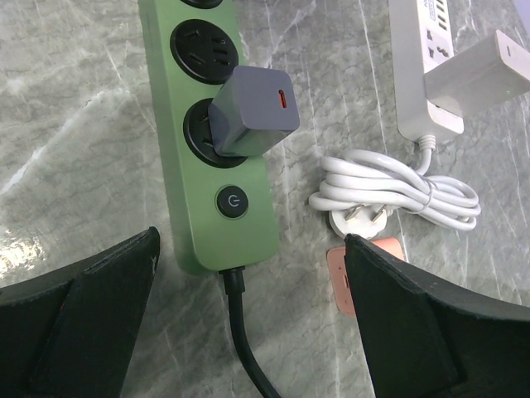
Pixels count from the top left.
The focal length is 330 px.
### Is the grey charger too wide to fit in the gripper, which opens to 1 in?
A) Yes
B) No
A) Yes

### Relative to the grey charger at (252,112), where is the green power strip at (186,240) along the camera's left/right, up/down and forward/back axes?
A) 1 in to the left, 2 in down and 1 in forward
B) 1 in to the left, 2 in up and 1 in forward
C) 1 in to the right, 2 in down and 1 in forward
D) 1 in to the right, 2 in up and 1 in forward
A) 1 in to the left, 2 in down and 1 in forward

